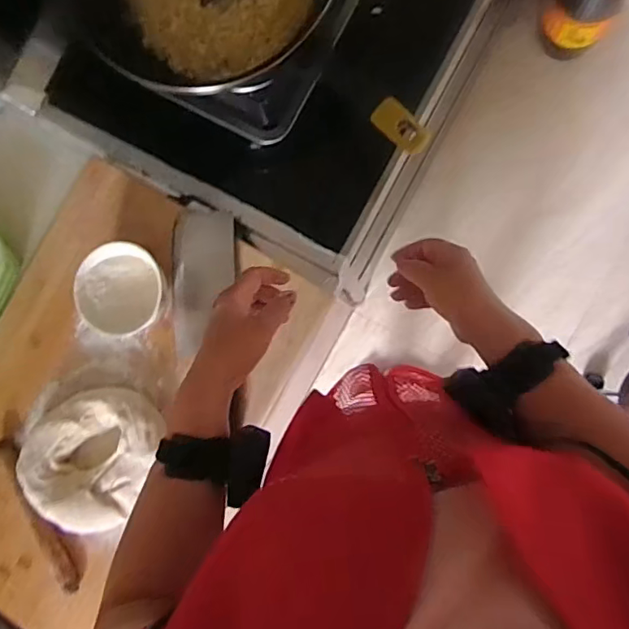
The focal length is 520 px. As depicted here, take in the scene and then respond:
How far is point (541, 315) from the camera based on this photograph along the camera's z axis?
150.0 centimetres

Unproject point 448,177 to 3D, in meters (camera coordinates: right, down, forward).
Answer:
(0.371, -0.380, 1.450)

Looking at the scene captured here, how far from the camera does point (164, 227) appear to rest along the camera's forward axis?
69.5cm

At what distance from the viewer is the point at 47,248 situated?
0.72 meters

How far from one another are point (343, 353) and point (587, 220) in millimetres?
747

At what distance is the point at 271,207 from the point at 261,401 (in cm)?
31.7

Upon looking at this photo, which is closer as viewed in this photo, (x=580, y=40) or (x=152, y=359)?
(x=152, y=359)

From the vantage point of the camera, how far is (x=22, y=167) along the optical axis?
78.2cm

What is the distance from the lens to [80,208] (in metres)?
0.71

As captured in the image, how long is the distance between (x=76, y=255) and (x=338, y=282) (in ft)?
1.15

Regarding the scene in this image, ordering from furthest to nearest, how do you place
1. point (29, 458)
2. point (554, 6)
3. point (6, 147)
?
1. point (554, 6)
2. point (6, 147)
3. point (29, 458)

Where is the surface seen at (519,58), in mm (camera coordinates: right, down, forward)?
(534, -666, 1361)

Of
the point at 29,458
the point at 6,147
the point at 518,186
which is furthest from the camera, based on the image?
the point at 518,186

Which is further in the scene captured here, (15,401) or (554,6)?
(554,6)

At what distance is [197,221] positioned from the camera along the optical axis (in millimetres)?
699

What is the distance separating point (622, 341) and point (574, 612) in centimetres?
132.2

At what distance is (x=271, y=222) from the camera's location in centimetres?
69.7

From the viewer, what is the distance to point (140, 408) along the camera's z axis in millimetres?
661

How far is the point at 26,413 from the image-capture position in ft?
2.36

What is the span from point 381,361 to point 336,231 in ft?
2.29

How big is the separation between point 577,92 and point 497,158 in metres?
0.24

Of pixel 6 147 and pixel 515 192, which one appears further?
pixel 515 192

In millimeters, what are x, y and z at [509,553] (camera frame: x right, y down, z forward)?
(99, 121, 265)
